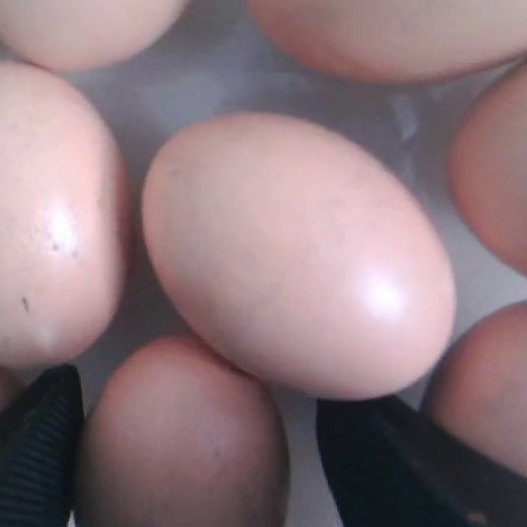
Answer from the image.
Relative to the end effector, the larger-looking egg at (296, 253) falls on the right.
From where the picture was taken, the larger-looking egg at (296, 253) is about seventy-eight millimetres away.
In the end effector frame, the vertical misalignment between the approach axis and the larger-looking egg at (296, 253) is forty-five millimetres up.
